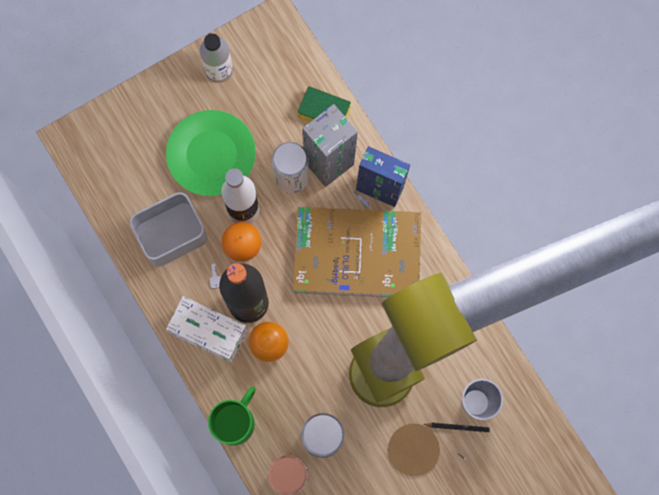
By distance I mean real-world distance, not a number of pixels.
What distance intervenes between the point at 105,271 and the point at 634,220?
1.567 metres

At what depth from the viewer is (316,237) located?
1.998 m

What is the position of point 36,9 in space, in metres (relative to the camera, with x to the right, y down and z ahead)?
(-0.786, -0.638, 2.872)

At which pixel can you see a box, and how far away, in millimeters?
(207, 329), 1915 millimeters

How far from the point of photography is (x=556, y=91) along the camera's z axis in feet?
9.310

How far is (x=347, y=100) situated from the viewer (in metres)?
2.048

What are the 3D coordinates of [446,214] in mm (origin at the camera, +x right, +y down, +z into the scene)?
(301, -86, 2764)

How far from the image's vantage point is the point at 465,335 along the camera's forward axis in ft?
4.489

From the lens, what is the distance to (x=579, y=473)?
193.9 centimetres

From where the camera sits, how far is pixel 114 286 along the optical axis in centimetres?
271.6

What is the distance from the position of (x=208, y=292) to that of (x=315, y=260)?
0.688ft

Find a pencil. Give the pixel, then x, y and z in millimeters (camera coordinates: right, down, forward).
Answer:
(458,426), at (234, 326, 1946)

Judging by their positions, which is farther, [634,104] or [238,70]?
[634,104]

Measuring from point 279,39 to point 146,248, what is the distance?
0.490 meters

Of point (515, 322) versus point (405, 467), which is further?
point (515, 322)

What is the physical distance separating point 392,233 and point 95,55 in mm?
1224

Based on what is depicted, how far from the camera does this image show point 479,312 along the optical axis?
55.17 inches

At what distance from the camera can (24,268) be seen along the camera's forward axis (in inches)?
68.16
